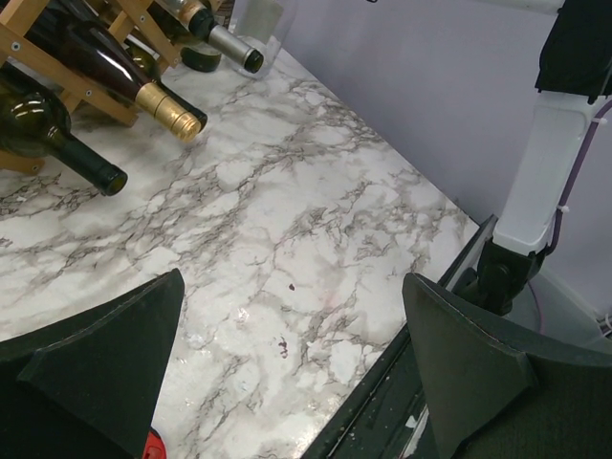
Q1. Distance of the wine rack at (50, 69) from the lens?
A1. From where the picture was taken, the wine rack at (50, 69) is about 360 mm away.

Q2. Tell me if the wine bottle at (67, 31) is further right than the fingers. Reply YES or NO.
A2. NO

Q3. Sideways, where's the wine rack at (50, 69) compared to the fingertips?
A3. The side-to-side move that centers the gripper on the wine rack at (50, 69) is 245 mm to the left.

Q4. Let me know the depth of the wine bottle at (67, 31).
A4. Seen from the camera, the wine bottle at (67, 31) lies at a depth of 363 mm.

